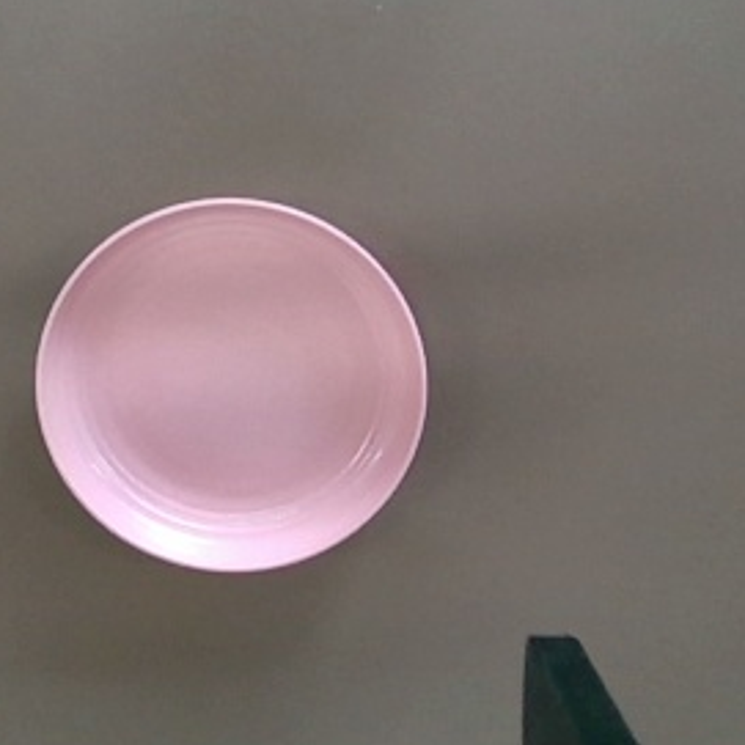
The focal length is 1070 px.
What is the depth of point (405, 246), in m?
0.549
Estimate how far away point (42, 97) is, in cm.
53.3
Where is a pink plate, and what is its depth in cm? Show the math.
Pixel: (232, 356)
Opposite edges: (37, 384), (424, 384)
Size in pixels = 424 - 37 = 387 px
True size ~ 19.7 cm
Distance from the camera = focal length * true size / size in pixels = 1070 * 19.7 / 387 = 54.5 cm
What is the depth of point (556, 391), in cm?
56.5
